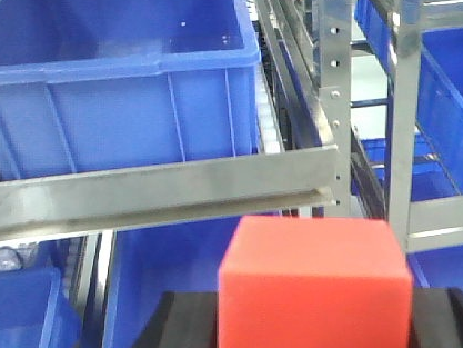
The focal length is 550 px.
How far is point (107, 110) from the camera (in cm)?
67.5
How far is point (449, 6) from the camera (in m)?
0.78
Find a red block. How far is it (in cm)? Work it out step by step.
Position in the image: (315, 290)
Edges: (219, 327), (408, 332)
Apparent size = √((408 - 219)² + (332 - 327)²) = 189 px
Actual size ≈ 3.5 cm
Depth = focal length × actual size / apparent size = 550 × 3.5 / 189 = 10.2 cm
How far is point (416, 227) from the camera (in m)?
1.02
